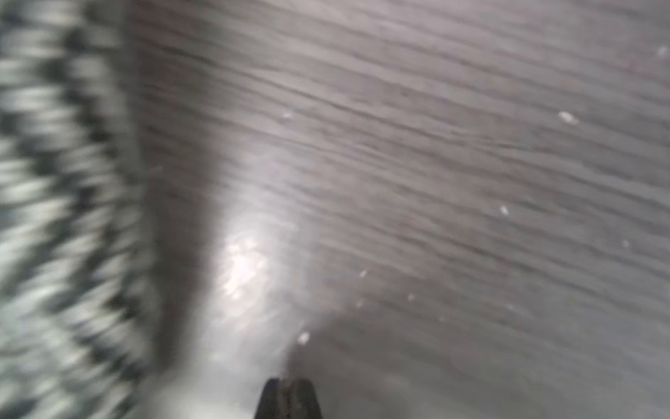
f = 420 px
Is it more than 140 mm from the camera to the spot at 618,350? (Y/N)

N

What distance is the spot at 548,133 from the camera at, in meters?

0.078 m

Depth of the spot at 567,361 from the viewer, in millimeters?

90 mm

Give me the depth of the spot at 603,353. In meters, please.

0.089 m

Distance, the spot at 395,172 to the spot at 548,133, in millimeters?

28 mm

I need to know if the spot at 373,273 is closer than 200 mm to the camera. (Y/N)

Y

